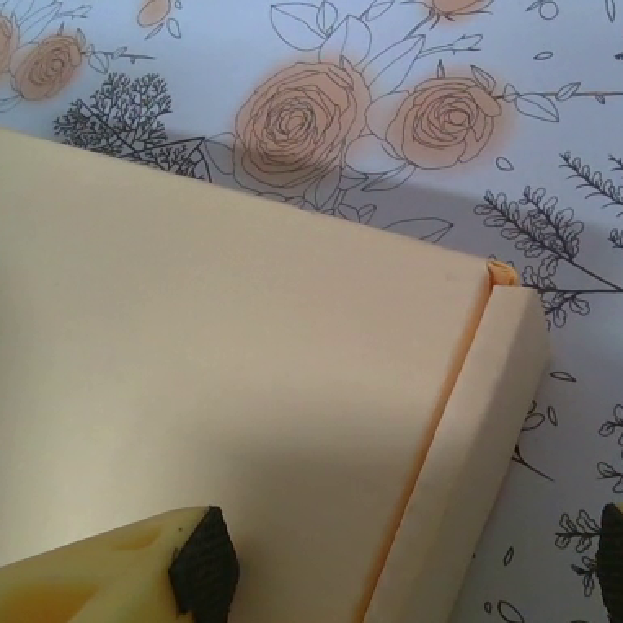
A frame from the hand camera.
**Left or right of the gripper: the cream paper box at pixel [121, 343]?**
left

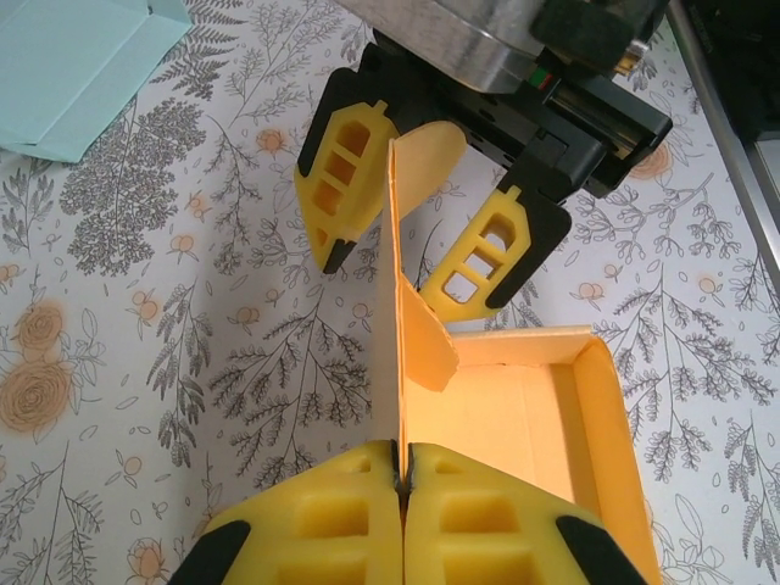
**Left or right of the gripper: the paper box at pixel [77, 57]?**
left

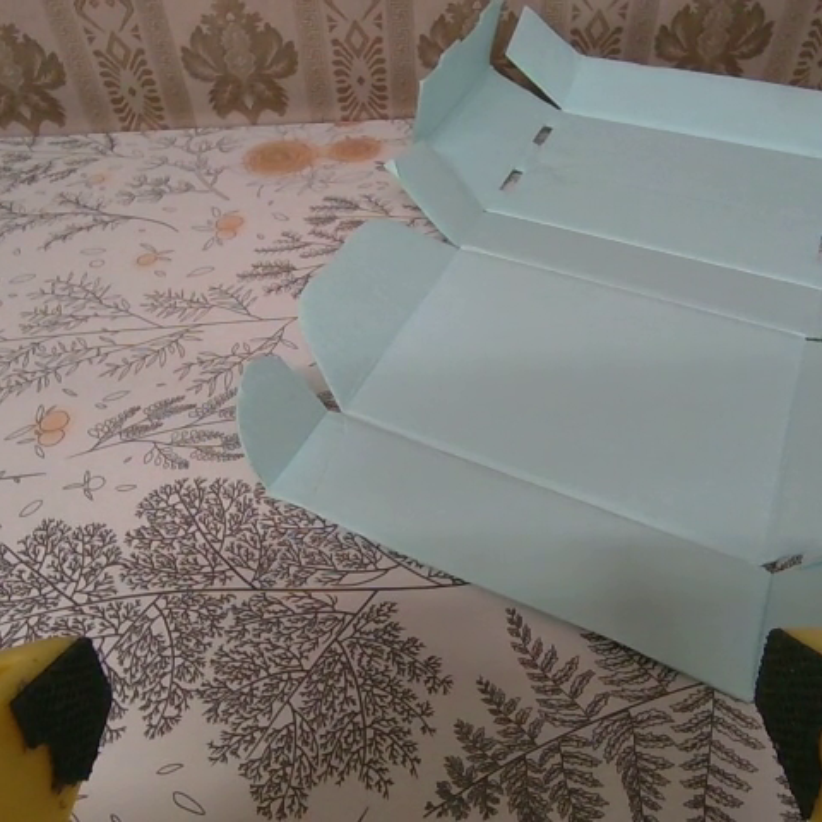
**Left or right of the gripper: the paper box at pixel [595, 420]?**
right

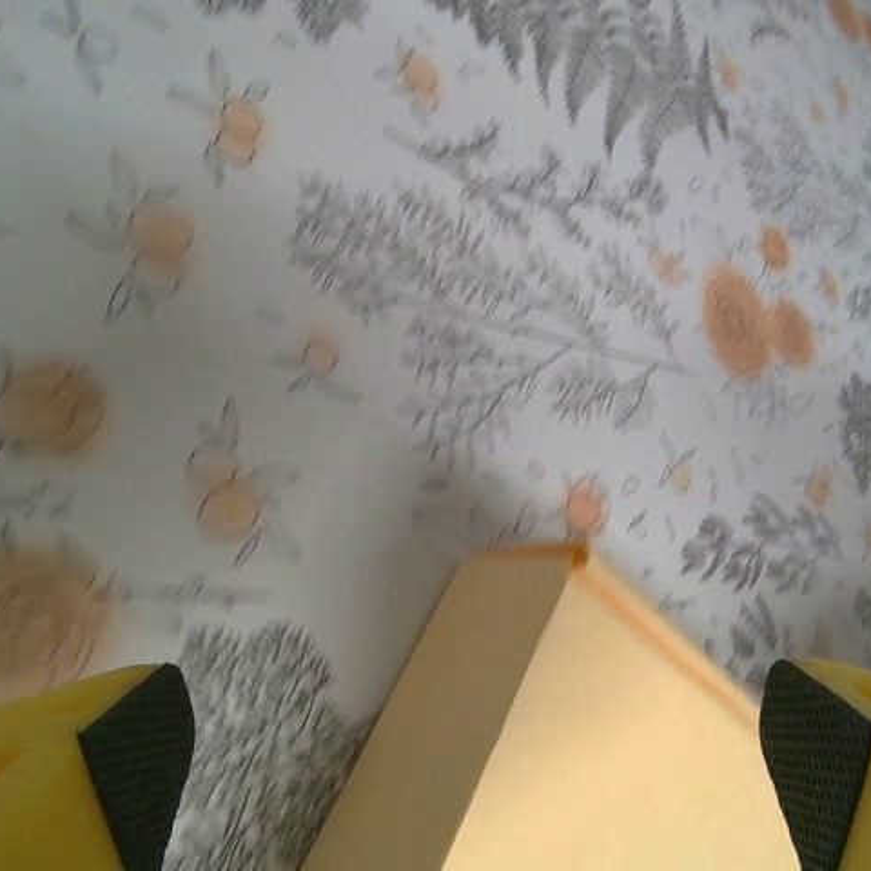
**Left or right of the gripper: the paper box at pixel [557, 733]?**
right

